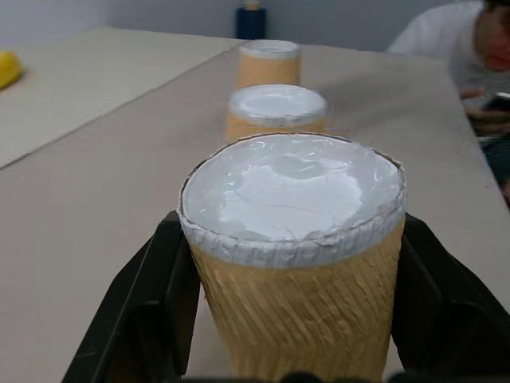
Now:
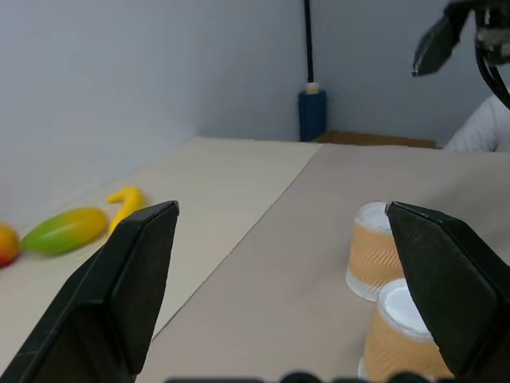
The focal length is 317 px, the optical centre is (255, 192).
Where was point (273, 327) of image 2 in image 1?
[132, 170]
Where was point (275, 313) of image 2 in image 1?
[139, 159]
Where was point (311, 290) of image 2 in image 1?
[188, 142]
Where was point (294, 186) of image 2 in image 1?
[198, 68]
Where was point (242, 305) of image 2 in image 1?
[102, 154]
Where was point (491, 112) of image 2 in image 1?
[412, 32]
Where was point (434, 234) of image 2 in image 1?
on the gripper
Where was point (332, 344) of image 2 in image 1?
hidden
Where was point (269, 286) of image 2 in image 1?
[141, 139]
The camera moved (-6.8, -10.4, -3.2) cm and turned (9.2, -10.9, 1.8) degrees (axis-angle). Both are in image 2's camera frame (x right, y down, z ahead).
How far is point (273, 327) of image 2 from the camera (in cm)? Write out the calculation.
Match in image 1: (132, 170)
Lens distortion: small
With the camera's turn undone = (132, 170) rotated by (-9.2, 10.9, -1.8) degrees = (197, 224)
Shift in y = 224 - 327 = -103 px
Pixels from centre = 224 - 192 = 32 px
Depth = (focal length × move down - pixels from centre × move ahead) / shift = (317 × (-10.4) - 32 × (-3.2)) / (-103) = (-3296.8 - (-102.4)) / (-103) = -3194.4 / (-103) = 31.0 cm
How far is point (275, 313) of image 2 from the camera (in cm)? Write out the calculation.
Match in image 1: (139, 159)
Lens distortion: small
With the camera's turn undone = (139, 159) rotated by (-9.2, 10.9, -1.8) degrees = (204, 213)
Shift in y = 213 - 313 = -100 px
Pixels from centre = 213 - 192 = 21 px
Depth = (focal length × move down - pixels from centre × move ahead) / shift = (317 × (-10.4) - 21 × (-3.2)) / (-100) = (-3296.8 - (-67.2)) / (-100) = -3229.6 / (-100) = 32.3 cm
